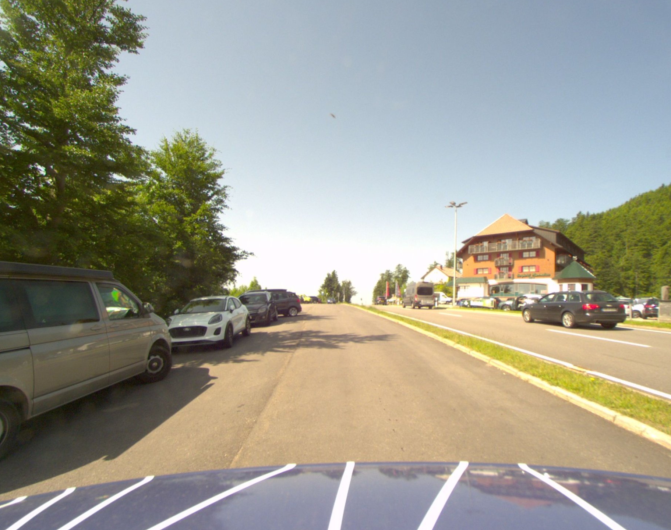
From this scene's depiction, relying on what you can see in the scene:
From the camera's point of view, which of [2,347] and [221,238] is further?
[221,238]

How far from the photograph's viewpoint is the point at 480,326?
45.9 feet

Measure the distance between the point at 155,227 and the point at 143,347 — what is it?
1137cm

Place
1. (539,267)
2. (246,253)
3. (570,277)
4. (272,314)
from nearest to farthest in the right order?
(272,314)
(246,253)
(570,277)
(539,267)

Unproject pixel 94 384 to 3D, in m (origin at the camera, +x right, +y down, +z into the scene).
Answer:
(-3.26, 1.63, 4.59)

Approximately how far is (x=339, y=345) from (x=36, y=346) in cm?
714

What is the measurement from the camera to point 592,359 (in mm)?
6961

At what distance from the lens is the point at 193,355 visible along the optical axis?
375 inches

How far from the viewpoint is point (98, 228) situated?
364 inches

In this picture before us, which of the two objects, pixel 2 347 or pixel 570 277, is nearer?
pixel 2 347

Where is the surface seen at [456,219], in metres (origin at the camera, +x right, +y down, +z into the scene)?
(12.46, -4.56, 33.97)

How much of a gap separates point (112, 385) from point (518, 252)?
241 feet

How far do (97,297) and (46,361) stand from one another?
1.35 metres

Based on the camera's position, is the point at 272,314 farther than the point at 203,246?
Yes

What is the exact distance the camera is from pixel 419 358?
25.4 ft

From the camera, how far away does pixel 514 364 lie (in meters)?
6.30

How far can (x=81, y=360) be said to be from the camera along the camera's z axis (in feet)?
14.6

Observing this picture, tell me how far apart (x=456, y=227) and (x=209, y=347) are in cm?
3005

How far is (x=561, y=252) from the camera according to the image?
64.2m

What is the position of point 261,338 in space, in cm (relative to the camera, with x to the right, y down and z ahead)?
(-262, 270, 1207)

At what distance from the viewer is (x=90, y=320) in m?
4.78

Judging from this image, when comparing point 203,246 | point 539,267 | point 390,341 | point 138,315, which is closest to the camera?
point 138,315

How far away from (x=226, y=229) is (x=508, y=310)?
19016 millimetres
